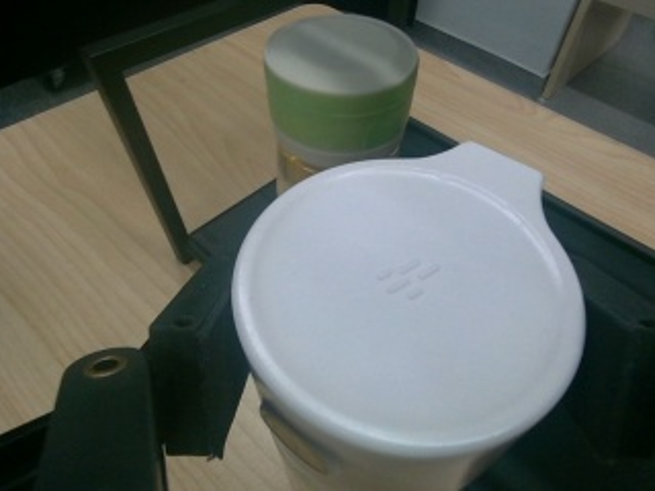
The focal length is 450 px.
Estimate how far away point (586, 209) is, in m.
0.357
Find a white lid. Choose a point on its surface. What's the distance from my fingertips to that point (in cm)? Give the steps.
Where the fingertips would meet: at (386, 272), depth ≈ 11.2 cm
White lid: at (408, 293), depth ≈ 7.8 cm
Ahead = object depth - fingertip depth = 7.8 - 11.2 = -3.4 cm
Right of the fingertips ≈ 0.1 cm
Down from the fingertips ≈ 0.2 cm
Straight-line distance = √(ahead² + right² + down²) = √((-3.4)² + 0.1² + 0.2²) = 3.4 cm
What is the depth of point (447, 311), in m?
0.075
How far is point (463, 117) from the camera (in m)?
0.435
